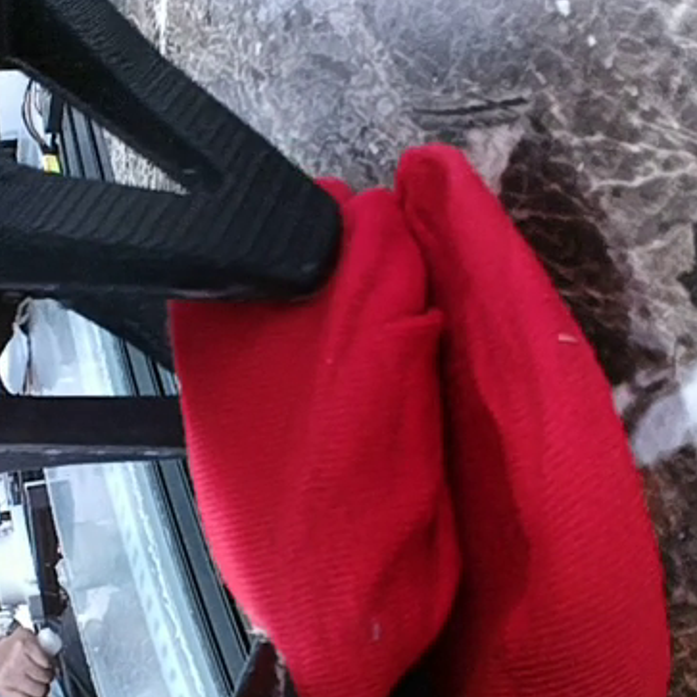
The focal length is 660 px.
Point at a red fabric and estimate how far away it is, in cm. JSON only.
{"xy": [417, 486], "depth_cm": 7.1}
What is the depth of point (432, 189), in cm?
7.4
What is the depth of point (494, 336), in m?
0.069
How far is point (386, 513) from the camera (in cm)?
6.9
